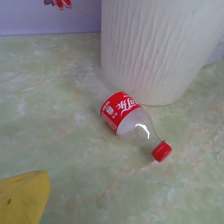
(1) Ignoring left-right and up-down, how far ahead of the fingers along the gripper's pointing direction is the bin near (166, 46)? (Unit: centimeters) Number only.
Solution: 24.4
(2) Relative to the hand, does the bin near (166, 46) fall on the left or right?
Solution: right
